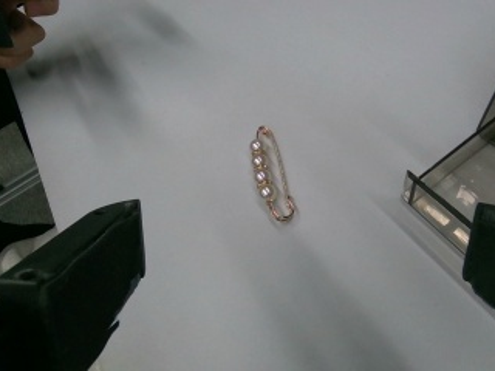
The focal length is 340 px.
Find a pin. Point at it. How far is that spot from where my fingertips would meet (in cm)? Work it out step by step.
Where the fingertips would meet: at (295, 205), depth ≈ 11.2 cm
Pin: at (273, 175), depth ≈ 22.5 cm
Ahead = object depth - fingertip depth = 22.5 - 11.2 = 11.3 cm
Right of the fingertips ≈ -0.6 cm
Down from the fingertips ≈ -1.3 cm
Total distance = √(ahead² + right² + down²) = √(11.3² + (-0.6)² + (-1.3)²) = 11.4 cm
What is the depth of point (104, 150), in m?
0.273
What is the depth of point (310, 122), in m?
0.240
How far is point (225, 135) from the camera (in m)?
0.252
